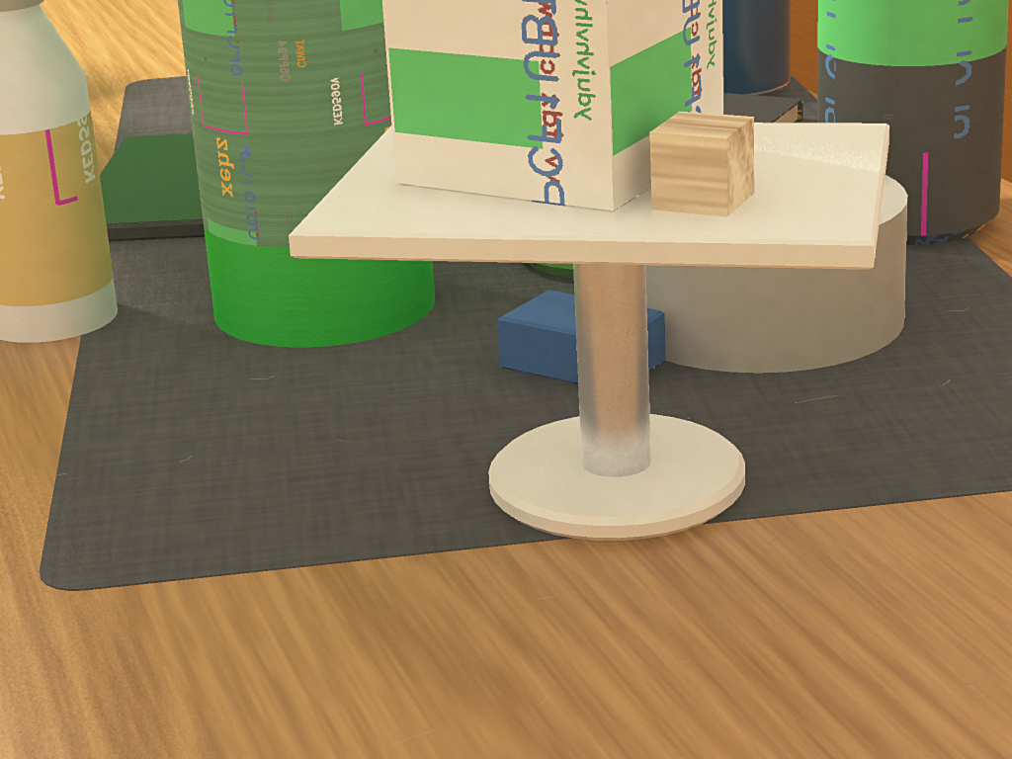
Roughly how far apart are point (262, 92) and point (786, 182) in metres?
0.226

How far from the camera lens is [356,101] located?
2.411ft

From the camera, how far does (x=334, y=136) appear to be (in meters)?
0.736

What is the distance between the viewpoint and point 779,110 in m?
0.996

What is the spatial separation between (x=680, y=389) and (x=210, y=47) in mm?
210

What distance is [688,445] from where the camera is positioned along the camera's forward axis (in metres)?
0.647

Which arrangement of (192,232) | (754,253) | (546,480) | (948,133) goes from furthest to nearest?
1. (192,232)
2. (948,133)
3. (546,480)
4. (754,253)

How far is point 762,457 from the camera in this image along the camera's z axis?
654 mm

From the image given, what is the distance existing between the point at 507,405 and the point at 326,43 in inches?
5.73

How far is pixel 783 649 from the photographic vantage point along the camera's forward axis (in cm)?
54.3

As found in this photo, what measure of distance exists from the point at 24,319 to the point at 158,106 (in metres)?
0.354

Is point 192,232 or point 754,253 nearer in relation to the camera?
point 754,253

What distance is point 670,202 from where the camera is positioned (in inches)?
22.21

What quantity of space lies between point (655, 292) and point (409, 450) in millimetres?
115

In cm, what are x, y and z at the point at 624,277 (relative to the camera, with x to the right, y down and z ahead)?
(3.5, -3.1, 60.3)

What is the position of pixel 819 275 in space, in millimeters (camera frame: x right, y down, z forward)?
(110, -36, 707)

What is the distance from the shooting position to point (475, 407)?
70.4cm

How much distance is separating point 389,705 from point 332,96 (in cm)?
27.8

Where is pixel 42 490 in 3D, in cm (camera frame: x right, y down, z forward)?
(-15.1, 3.6, 66.1)

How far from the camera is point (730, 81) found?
3.436ft

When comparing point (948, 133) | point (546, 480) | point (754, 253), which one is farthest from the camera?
point (948, 133)

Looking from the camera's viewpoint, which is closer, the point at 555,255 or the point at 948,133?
the point at 555,255
